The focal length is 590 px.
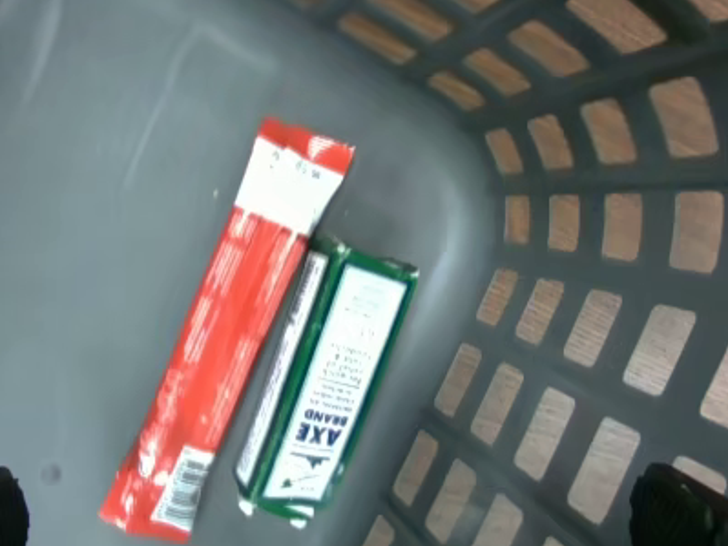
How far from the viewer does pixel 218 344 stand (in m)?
0.205

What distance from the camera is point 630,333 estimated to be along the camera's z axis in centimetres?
16.7

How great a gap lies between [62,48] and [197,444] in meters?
0.141

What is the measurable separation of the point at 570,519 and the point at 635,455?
0.99 inches

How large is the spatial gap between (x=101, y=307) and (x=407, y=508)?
132mm

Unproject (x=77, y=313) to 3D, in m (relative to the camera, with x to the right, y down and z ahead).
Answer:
(-0.100, 0.014, 0.201)

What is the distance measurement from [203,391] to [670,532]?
158mm

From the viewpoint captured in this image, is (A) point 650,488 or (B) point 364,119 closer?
(A) point 650,488

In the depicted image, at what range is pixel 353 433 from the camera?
0.671 feet

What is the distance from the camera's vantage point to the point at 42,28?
18.6 cm

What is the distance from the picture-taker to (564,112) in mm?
180

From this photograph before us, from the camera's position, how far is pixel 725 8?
0.121 meters

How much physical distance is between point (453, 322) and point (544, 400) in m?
0.058

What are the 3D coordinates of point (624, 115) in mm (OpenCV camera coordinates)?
(71, -43, 166)

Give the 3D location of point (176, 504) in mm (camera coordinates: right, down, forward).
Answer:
(-69, 85, 210)

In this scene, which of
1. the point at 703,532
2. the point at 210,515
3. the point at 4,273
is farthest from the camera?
the point at 210,515

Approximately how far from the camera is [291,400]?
0.196m

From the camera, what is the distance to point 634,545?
0.305ft

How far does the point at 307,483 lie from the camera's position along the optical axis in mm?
203

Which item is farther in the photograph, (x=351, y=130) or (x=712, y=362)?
(x=351, y=130)

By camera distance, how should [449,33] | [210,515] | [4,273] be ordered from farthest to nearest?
[210,515], [4,273], [449,33]

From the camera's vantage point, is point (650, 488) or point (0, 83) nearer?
point (650, 488)
